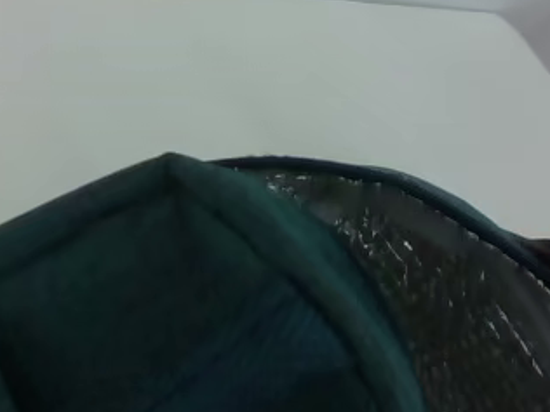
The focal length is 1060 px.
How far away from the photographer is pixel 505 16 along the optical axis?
958 millimetres

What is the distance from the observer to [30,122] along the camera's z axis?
479 mm

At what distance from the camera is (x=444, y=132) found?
747 millimetres

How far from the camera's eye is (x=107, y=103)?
0.525m

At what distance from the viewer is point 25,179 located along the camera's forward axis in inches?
17.91

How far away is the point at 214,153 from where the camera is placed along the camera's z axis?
560 mm

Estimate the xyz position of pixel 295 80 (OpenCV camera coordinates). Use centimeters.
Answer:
(1.2, -7.7, 66.0)

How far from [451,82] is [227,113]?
270 mm

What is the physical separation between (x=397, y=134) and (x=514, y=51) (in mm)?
264

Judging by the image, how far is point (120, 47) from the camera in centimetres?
56.2

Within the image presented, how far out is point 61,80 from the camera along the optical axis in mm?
513

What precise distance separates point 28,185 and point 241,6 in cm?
26.3

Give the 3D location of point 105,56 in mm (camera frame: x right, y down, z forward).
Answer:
(-88, -78, 548)

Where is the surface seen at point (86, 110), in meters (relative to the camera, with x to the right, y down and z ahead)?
(-0.092, -0.047, 0.511)

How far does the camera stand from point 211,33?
63.2 cm
